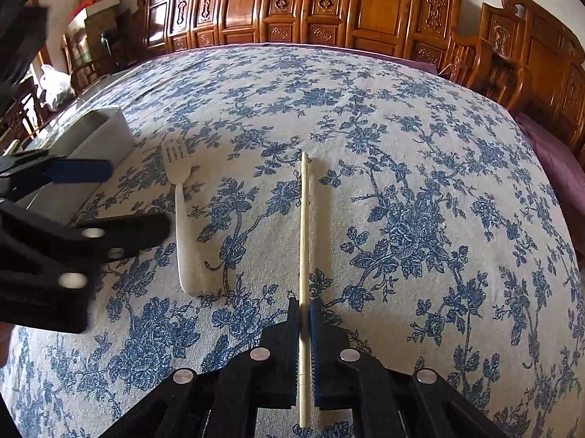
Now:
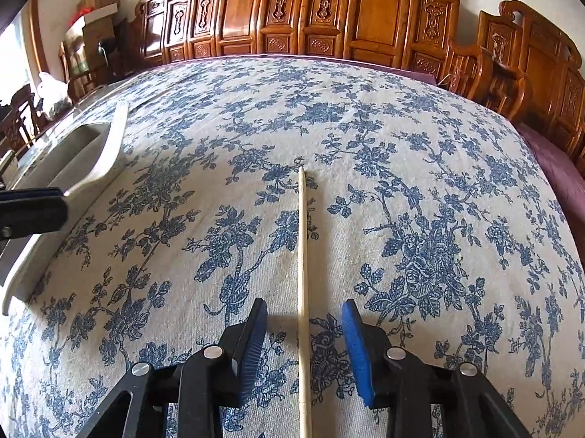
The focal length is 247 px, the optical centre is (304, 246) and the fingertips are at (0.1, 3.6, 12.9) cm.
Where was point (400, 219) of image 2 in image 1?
[386, 190]
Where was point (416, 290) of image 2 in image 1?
[399, 252]
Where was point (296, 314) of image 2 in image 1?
[288, 269]
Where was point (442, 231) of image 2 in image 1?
[427, 202]
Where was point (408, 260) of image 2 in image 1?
[392, 226]
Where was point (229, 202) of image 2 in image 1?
[230, 175]
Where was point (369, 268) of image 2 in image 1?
[355, 230]
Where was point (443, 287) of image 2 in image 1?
[425, 251]
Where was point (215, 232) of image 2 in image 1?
[217, 200]
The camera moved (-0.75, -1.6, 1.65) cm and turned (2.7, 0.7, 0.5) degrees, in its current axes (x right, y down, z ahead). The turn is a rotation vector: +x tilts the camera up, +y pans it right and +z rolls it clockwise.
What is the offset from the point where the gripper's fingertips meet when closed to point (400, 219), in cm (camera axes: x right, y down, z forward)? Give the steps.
Same point in image 1: (386, 190)
Lens distortion: small
With the camera's turn undone = (386, 190) rotated by (-2.7, -0.7, -0.5) degrees = (381, 202)
Disparity in x = 381 - 400 = -19 px
Pixels from centre = 381 - 304 = 77 px
Depth = (focal length * move right - pixels from centre * move ahead) / disparity = (247 * (-0.75) - 77 * 1.65) / (-19) = (-185.25 - 127.05) / (-19) = -312.3 / (-19) = 16.4 cm
Right of the camera: about 6.8 cm
Down from the camera: about -1.9 cm
From the fingertips = (right, down, depth) - fingertips = (6.8, -1.9, 16.4) - (0.1, 3.6, 12.9) = (6.7, -5.5, 3.5) cm
Would closing now pinch that exact spot? no
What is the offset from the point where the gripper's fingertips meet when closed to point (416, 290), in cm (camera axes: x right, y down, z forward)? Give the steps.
Same point in image 1: (399, 252)
Lens distortion: too large to triangulate
Depth: about 13.6 cm
Right of the camera: about 6.8 cm
Down from the camera: about 2.7 cm
From the fingertips = (right, down, depth) - fingertips = (6.8, 2.7, 13.6) - (0.1, 3.6, 12.9) = (6.7, -0.9, 0.7) cm
Would closing now pinch that exact spot? no
